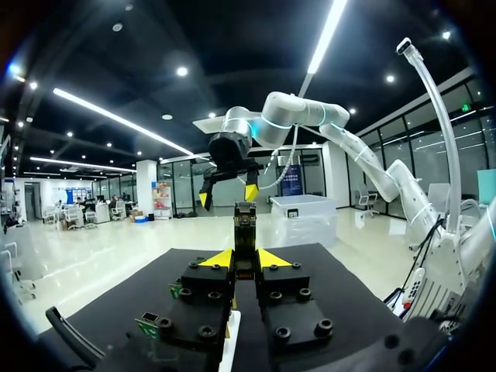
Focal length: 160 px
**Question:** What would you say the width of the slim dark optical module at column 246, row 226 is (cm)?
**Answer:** 1.4 centimeters.

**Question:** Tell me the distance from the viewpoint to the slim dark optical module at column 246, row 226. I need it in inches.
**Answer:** 4.2 inches.

